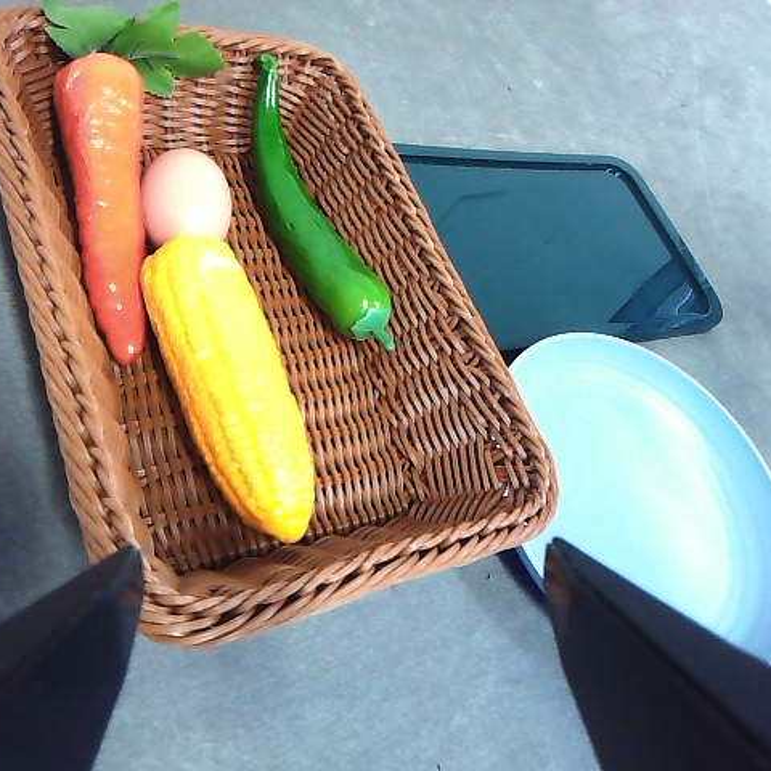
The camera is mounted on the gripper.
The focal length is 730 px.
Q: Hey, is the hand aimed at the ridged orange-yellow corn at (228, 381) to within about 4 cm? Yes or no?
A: no
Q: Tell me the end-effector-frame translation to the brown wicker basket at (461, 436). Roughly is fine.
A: 0.05 m to the right / 0.07 m down / 0.21 m forward
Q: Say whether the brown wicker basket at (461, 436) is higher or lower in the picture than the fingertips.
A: higher
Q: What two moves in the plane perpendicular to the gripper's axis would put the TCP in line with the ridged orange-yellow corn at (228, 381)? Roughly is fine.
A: 0.05 m to the left / 0.03 m down
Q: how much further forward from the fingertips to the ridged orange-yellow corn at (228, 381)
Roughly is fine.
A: about 0.17 m
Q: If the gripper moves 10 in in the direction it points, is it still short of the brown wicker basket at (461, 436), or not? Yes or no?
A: no
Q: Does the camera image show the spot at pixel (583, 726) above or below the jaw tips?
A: below
